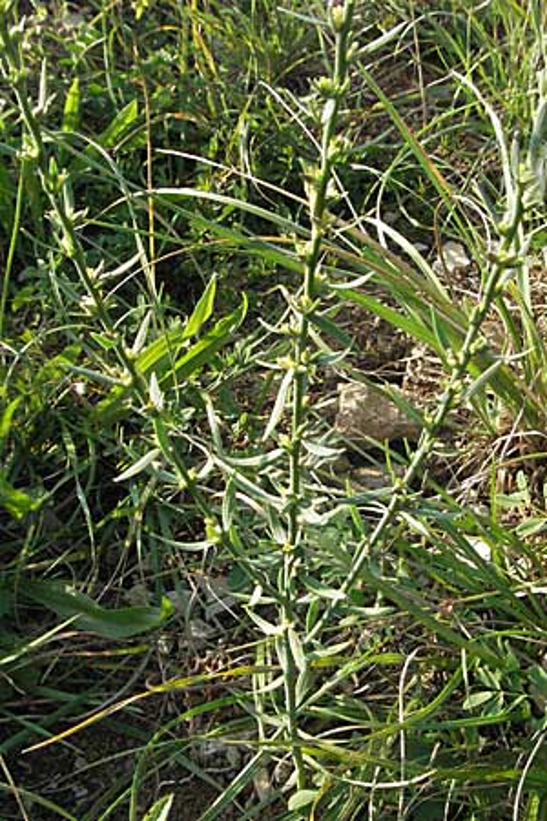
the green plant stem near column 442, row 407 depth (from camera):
90.9 centimetres
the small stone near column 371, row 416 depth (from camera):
126.6 centimetres
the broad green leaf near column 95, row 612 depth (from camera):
117.2 centimetres
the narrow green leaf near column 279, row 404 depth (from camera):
94.7 centimetres
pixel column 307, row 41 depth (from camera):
150.4 centimetres
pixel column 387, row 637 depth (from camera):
112.4 centimetres
